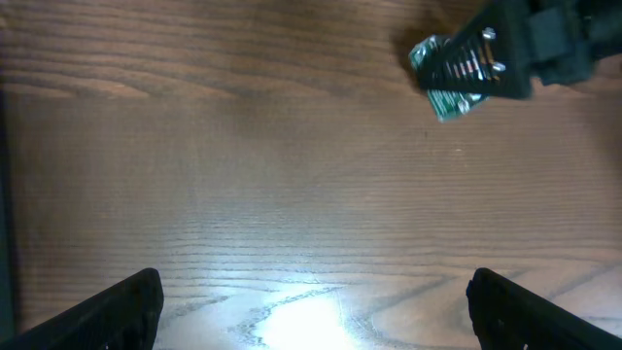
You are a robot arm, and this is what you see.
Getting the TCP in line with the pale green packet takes 4.7 in to the right and 0.4 in up.
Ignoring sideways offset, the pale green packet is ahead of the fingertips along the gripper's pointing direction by 7.9 in.
